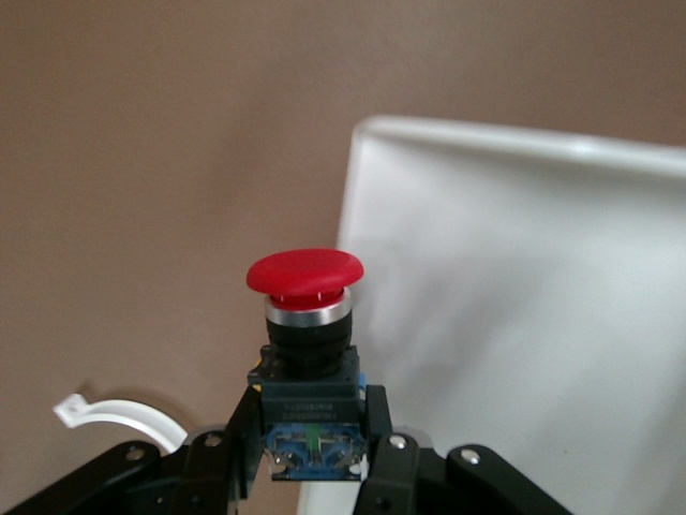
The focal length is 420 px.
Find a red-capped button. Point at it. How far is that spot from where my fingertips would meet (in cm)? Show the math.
Where the fingertips would meet: pixel (318, 410), depth ~ 16.4 cm
Red-capped button: pixel (303, 278), depth ~ 12.9 cm
Ahead = object depth - fingertip depth = 12.9 - 16.4 = -3.5 cm
Right of the fingertips ~ -0.2 cm
Down from the fingertips ~ -5.4 cm
Total distance = sqrt(ahead**2 + right**2 + down**2) = sqrt((-3.5)**2 + (-0.2)**2 + (-5.4)**2) = 6.4 cm
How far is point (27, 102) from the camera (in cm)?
34.1
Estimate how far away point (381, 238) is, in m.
0.275
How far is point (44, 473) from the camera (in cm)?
44.0
